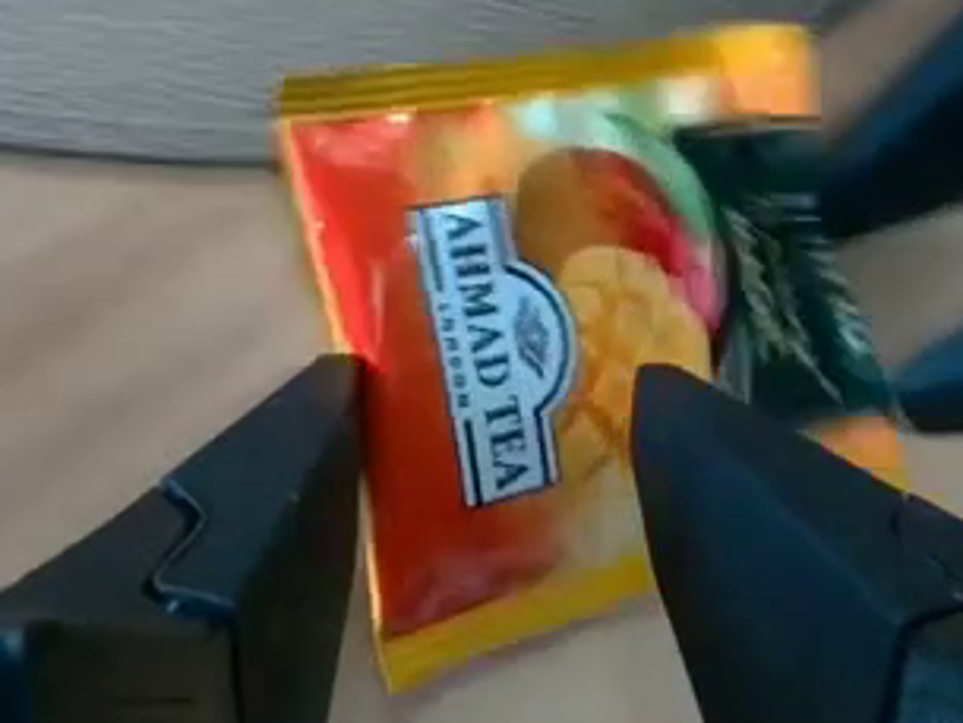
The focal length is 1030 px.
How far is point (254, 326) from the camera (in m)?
0.108
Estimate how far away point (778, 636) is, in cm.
7.5
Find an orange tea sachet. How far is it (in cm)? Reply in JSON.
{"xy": [560, 197], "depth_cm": 11.8}
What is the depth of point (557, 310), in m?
0.115
